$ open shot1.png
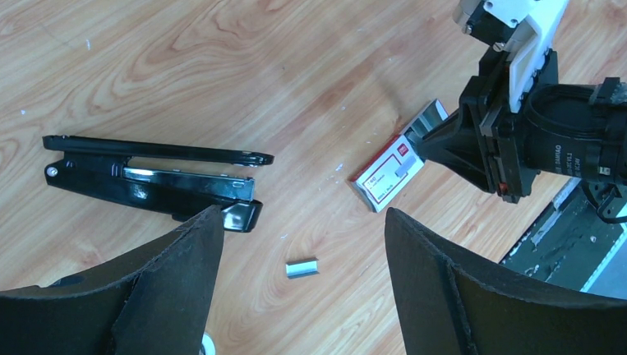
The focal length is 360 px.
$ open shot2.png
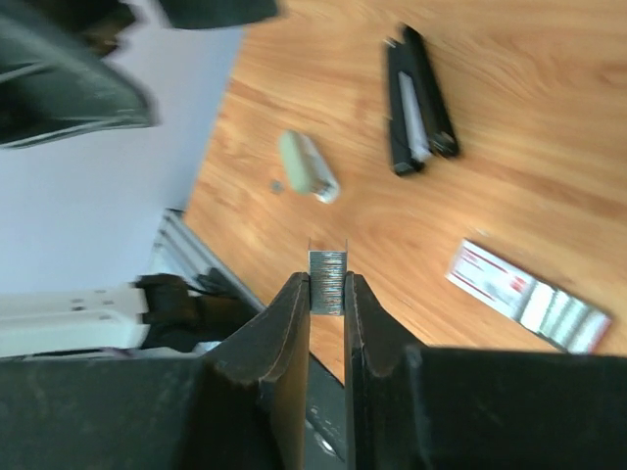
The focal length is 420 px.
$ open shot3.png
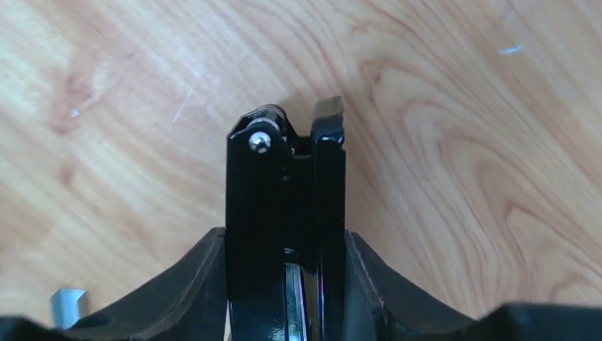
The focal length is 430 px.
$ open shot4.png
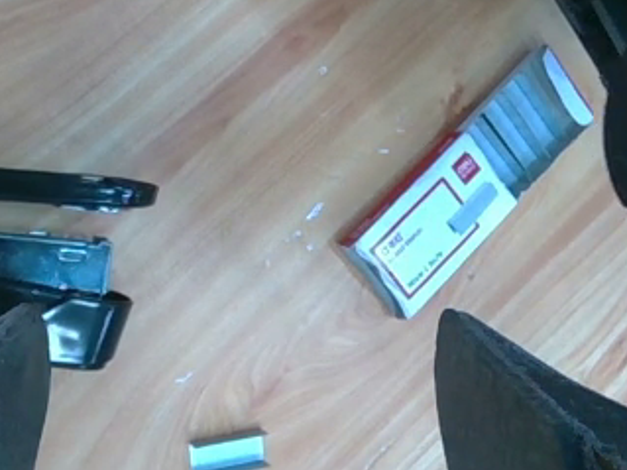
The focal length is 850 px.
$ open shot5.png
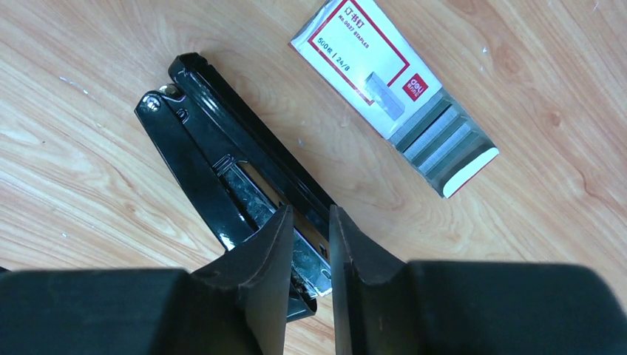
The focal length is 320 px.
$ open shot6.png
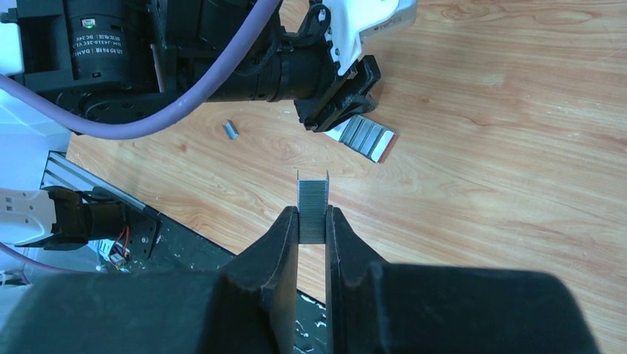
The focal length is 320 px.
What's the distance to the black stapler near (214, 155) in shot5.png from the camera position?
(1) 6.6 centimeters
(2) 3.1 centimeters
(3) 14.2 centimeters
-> 3
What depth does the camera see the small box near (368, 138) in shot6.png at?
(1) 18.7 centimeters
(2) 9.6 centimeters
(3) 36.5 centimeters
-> 3
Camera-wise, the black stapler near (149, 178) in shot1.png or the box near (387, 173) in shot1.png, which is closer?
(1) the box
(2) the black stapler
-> 2
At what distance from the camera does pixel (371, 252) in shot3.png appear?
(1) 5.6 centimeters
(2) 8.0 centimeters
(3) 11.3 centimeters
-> 3
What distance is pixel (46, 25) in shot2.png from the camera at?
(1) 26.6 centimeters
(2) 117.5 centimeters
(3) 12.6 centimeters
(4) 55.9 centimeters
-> 3
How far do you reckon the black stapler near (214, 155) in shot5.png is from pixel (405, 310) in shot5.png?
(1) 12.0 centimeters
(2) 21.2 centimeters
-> 1
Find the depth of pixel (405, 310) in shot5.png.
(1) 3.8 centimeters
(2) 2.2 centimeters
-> 1
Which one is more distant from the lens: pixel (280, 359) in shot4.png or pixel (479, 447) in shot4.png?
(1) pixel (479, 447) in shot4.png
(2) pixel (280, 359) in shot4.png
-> 2
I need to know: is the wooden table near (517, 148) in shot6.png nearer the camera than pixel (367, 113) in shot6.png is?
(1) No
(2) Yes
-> 2
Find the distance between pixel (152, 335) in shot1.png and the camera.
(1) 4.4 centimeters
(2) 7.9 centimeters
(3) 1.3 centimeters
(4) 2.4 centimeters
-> 2
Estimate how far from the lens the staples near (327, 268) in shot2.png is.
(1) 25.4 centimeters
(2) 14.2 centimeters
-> 2
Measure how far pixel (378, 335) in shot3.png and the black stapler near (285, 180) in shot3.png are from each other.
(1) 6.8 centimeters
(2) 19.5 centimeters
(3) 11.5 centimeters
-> 1
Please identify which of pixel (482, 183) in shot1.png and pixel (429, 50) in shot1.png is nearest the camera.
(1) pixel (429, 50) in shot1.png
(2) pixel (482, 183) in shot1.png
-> 2
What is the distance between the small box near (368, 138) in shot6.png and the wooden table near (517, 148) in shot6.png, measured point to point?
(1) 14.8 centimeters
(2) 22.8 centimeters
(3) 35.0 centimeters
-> 1
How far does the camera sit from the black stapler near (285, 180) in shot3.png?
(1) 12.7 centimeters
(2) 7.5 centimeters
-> 1
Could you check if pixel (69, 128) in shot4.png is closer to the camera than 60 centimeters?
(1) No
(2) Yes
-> 2
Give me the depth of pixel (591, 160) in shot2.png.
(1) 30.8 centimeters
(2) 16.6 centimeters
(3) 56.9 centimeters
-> 1
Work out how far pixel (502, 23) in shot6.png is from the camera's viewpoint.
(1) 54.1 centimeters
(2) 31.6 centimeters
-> 2
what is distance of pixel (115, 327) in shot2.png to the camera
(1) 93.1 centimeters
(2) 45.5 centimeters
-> 2
